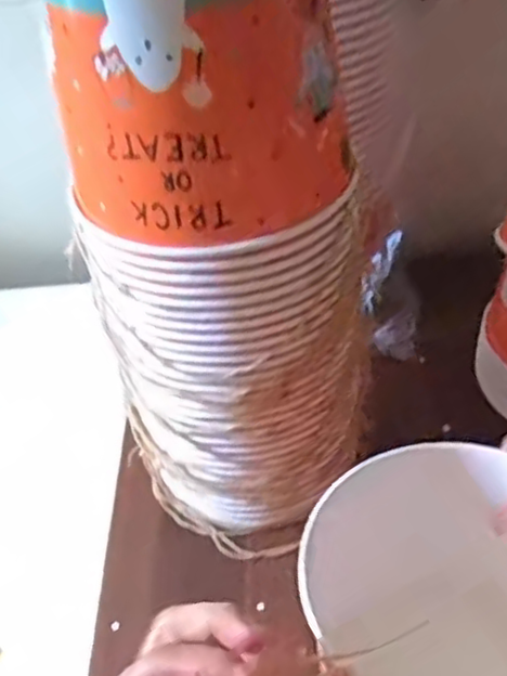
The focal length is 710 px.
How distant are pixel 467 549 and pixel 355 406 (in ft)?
0.424

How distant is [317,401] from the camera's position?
464 mm

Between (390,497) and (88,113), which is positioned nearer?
(88,113)

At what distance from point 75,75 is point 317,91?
113 mm

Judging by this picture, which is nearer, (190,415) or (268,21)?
(268,21)

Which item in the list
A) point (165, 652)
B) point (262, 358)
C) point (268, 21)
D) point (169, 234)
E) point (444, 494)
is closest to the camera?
point (165, 652)

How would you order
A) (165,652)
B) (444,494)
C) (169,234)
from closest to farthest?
(165,652) → (169,234) → (444,494)

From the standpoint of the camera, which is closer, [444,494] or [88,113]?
[88,113]

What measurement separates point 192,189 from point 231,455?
189 millimetres

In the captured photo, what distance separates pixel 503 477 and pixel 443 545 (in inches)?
4.18

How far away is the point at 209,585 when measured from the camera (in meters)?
0.491

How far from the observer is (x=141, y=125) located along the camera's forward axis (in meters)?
0.357

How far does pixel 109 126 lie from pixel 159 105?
1.18 inches

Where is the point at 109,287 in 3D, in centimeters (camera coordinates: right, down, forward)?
(-8.2, -2.7, 43.5)

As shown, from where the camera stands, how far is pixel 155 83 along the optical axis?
343 millimetres

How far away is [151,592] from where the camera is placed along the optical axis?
19.43 inches

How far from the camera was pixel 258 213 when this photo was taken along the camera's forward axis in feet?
1.254

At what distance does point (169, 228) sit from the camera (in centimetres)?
38.4

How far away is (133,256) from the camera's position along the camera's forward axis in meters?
0.404

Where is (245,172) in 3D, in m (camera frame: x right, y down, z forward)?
(-0.003, -0.078, 0.369)

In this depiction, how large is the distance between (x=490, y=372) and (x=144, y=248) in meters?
0.330

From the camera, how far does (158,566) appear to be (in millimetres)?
509

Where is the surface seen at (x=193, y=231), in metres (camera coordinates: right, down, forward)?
(-0.029, -0.052, 0.383)
